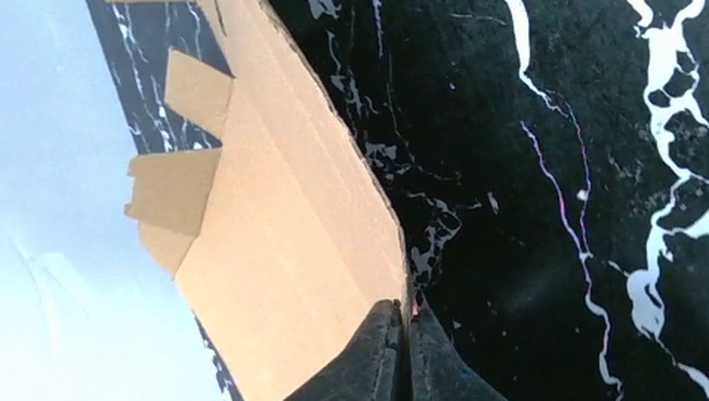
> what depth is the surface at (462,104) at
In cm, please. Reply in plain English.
The depth of the surface at (462,104) is 22.8 centimetres.
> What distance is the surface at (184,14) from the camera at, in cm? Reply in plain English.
The surface at (184,14) appears at a camera distance of 38.7 centimetres.
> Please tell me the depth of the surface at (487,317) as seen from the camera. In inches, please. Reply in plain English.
The range from the camera to the surface at (487,317) is 9.3 inches.
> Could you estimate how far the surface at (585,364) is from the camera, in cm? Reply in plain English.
The surface at (585,364) is at a depth of 20.4 centimetres.
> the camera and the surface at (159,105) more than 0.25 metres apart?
Yep.
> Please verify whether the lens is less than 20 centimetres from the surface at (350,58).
Nope.
